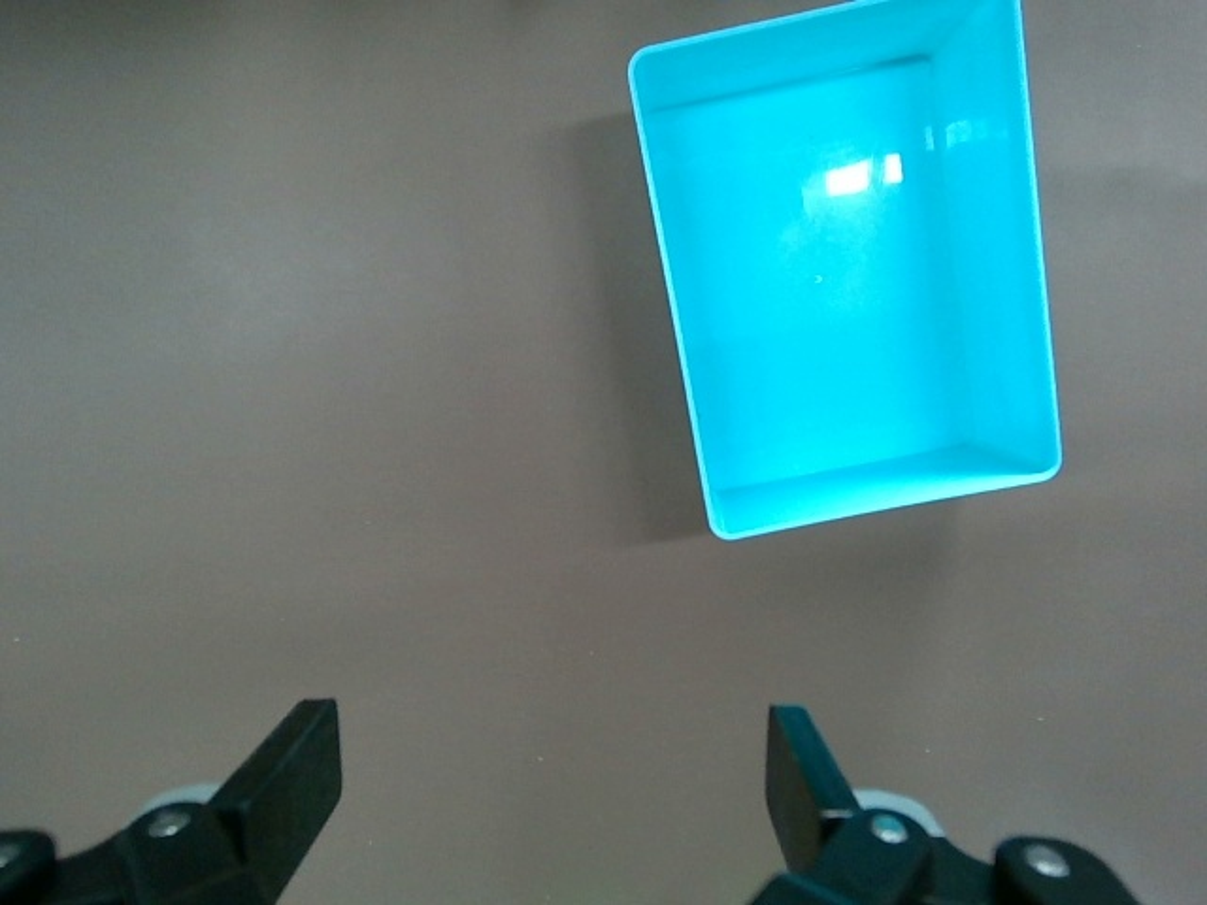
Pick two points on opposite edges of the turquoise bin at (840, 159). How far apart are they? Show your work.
Real size ≈ 25.1 cm
Edges: (671, 292), (1038, 226)
Size in pixels = √((1038 - 671)² + (292 - 226)²) = 373 px
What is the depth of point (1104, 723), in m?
0.63
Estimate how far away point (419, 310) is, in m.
0.58
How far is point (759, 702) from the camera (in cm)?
63.0
